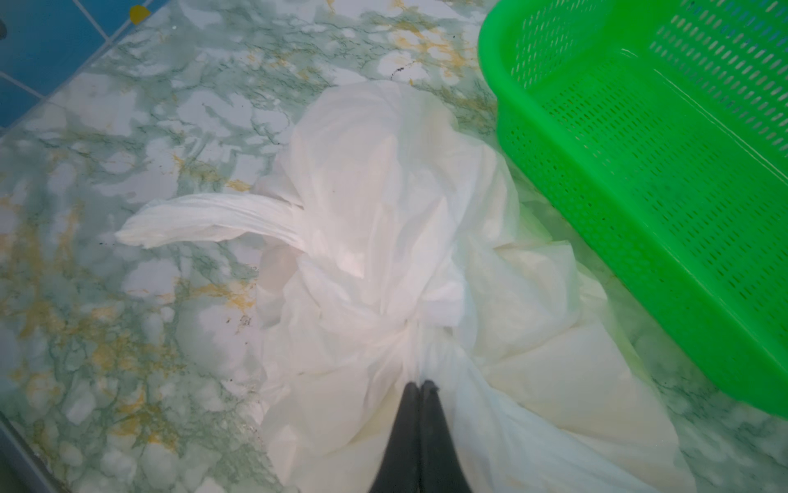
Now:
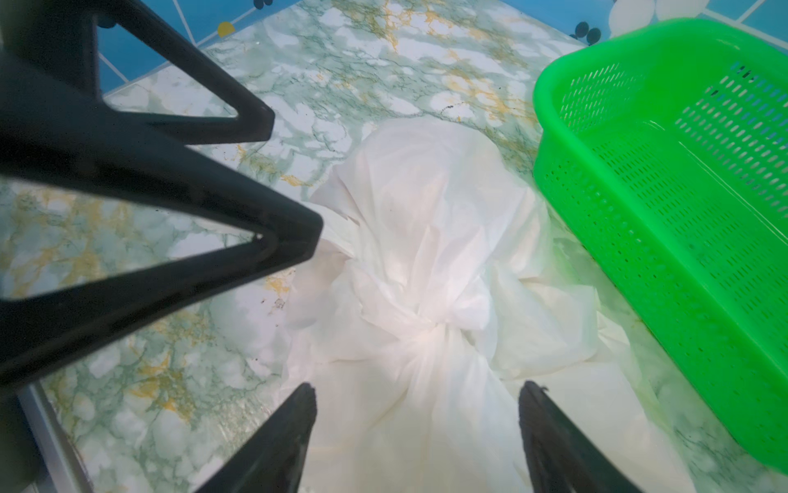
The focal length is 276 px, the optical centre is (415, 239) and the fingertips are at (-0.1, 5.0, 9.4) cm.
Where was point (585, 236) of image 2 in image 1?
[553, 197]
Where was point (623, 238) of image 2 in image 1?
[587, 200]
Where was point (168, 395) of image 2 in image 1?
[150, 429]
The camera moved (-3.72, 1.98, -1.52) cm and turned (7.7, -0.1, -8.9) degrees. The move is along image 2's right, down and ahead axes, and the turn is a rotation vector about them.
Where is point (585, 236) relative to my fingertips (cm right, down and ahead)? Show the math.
Match in image 1: (553, 197)
Lens distortion: small
With the camera's turn undone = (553, 197) rotated by (-7.7, 0.1, 8.9) degrees = (555, 256)
Shift in x = 555 − 585 = -30 px
Pixels from centre = 555 − 415 = 140 px
Depth = (focal length × move right − pixels from centre × move ahead) ÷ shift = (276 × (-3.72) − 140 × (-1.52)) ÷ (-30) = (-1026.72 − (-212.8)) ÷ (-30) = -813.92 ÷ (-30) = 27.1 cm
Right of the camera = (x − centre x) × depth ÷ focal length = (585 − 415) × 27.1 ÷ 276 = 16.7 cm
Down from the camera = (y − centre y) × depth ÷ focal length = (236 − 239) × 27.1 ÷ 276 = -0.3 cm
From the fingertips = (right, down, depth) − fingertips = (16.7, -0.3, 27.1) − (-0.1, 5.0, 9.4) = (16.8, -5.3, 17.7) cm
Between the fingers? no
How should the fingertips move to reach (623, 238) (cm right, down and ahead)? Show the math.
Match in image 1: (587, 200)
Lens distortion: small
With the camera's turn undone = (587, 200) rotated by (-7.7, 0.1, 8.9) degrees = (588, 264)
Shift in x = 588 − 623 = -35 px
Pixels from centre = 588 − 415 = 173 px
Depth = (focal length × move right − pixels from centre × move ahead) ÷ shift = (276 × (-3.72) − 173 × (-1.52)) ÷ (-35) = (-1026.72 − (-262.96)) ÷ (-35) = -763.76 ÷ (-35) = 21.8 cm
Right of the camera = (x − centre x) × depth ÷ focal length = (623 − 415) × 21.8 ÷ 276 = 16.4 cm
Down from the camera = (y − centre y) × depth ÷ focal length = (238 − 239) × 21.8 ÷ 276 = -0.1 cm
From the fingertips = (right, down, depth) − fingertips = (16.4, -0.1, 21.8) − (-0.1, 5.0, 9.4) = (16.5, -5.1, 12.4) cm
Between the fingers? no
